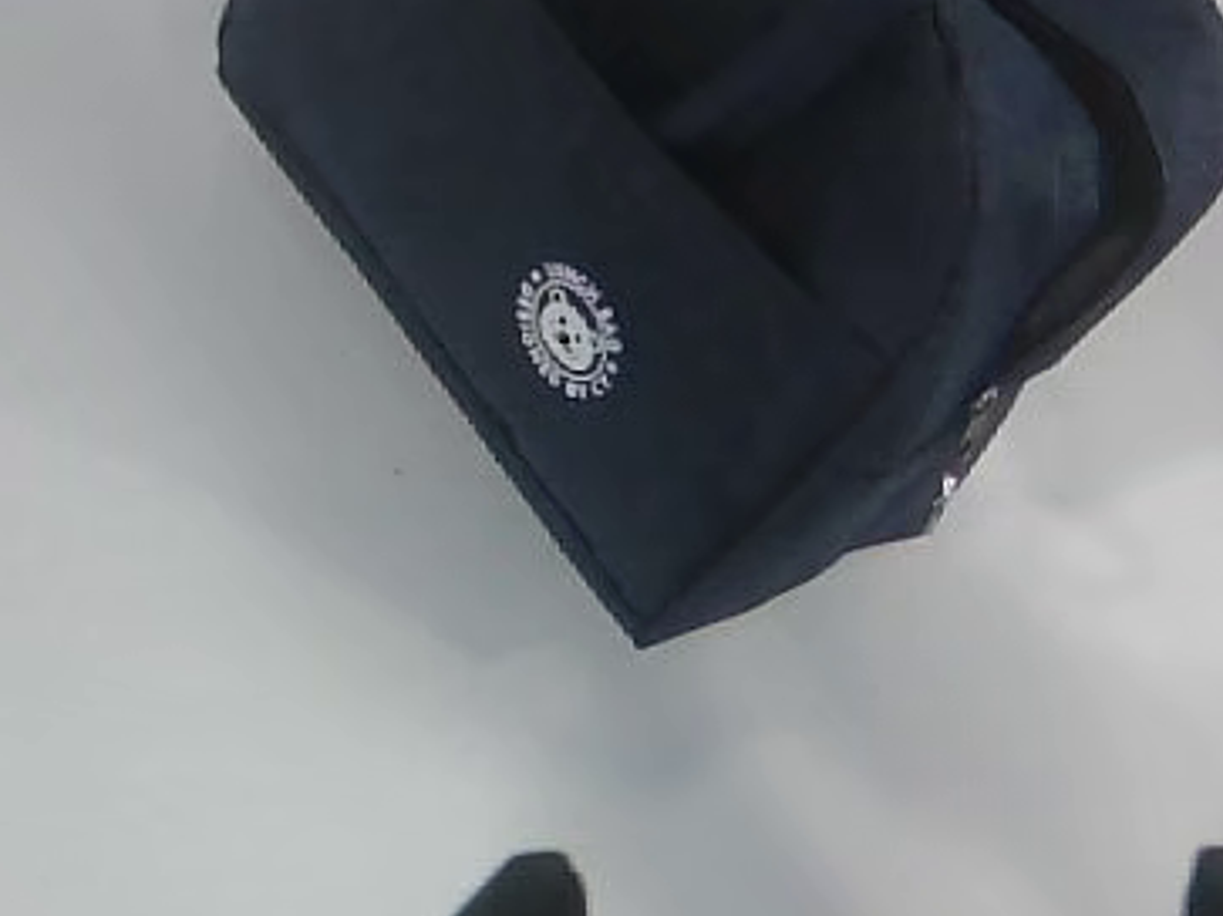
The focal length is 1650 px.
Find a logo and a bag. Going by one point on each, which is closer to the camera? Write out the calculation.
Logo: at (567, 338), depth ~ 44.2 cm
Bag: at (722, 153), depth ~ 39.4 cm
Comparison: 39.4 < 44.2
Answer: bag
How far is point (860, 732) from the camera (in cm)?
49.0
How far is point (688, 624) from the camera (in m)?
0.474
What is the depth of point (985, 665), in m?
0.514
